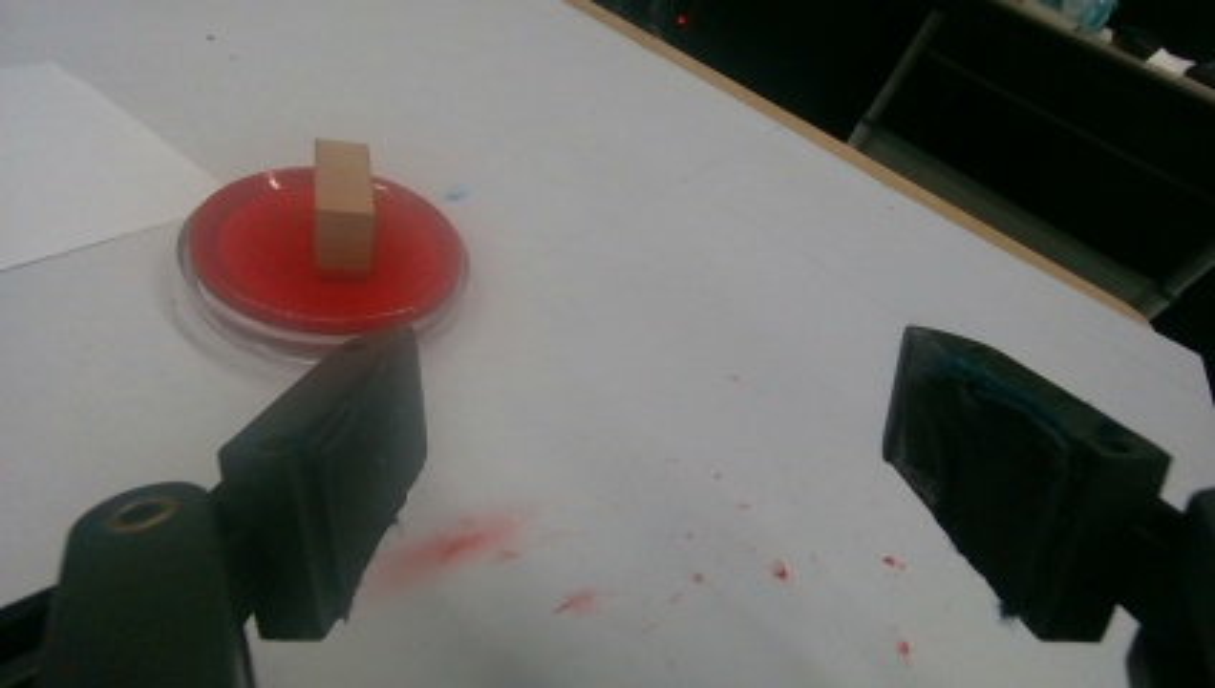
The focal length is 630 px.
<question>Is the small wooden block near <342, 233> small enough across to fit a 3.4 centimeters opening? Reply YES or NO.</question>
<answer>YES</answer>
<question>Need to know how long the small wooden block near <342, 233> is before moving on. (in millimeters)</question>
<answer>close to 39 millimeters</answer>
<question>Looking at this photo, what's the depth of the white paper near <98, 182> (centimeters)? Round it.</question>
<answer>19 centimeters or so.</answer>
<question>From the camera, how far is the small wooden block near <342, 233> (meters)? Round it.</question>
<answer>Around 0.17 meters.</answer>
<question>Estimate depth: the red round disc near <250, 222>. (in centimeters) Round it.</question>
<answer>The red round disc near <250, 222> sits about 18 centimeters away.</answer>
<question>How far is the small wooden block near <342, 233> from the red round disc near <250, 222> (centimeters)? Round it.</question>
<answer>About 4 centimeters, straight-line.</answer>
